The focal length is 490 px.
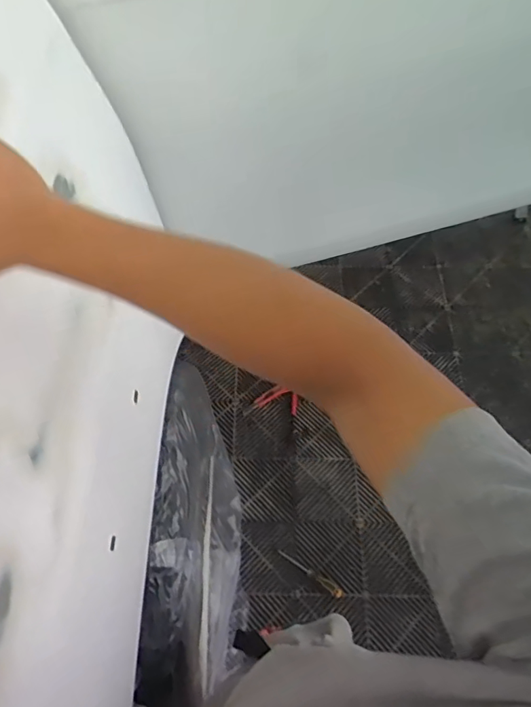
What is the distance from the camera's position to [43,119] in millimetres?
517

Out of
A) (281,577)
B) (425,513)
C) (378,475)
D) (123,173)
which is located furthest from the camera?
(281,577)

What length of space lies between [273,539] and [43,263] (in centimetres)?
139.0

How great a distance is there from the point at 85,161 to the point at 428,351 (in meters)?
1.72

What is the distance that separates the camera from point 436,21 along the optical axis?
89.4cm

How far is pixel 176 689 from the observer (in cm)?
75.6

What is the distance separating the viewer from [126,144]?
68.3 centimetres

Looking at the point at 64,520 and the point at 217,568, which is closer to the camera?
the point at 64,520

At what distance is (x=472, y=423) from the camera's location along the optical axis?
11.11 inches

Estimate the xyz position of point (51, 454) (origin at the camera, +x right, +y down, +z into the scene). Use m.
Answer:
(-0.189, 0.089, 0.436)

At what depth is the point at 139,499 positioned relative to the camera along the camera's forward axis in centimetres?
57.0

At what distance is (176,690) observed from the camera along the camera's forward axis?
0.76 metres

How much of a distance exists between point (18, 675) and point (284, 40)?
2.908ft

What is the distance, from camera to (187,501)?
0.84 meters

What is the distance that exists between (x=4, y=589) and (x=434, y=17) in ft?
3.51

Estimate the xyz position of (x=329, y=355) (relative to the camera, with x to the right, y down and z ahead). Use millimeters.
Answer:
(42, 2, 323)

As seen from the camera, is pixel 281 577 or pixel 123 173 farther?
pixel 281 577

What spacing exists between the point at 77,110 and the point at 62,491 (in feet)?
1.37

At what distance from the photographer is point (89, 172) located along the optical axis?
0.57m

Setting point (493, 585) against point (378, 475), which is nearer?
point (493, 585)

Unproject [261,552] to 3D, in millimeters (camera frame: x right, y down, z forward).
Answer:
(-12, 619, 1532)

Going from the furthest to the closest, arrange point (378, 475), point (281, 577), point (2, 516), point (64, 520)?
point (281, 577) > point (64, 520) > point (2, 516) > point (378, 475)

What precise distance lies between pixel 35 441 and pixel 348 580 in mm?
1289
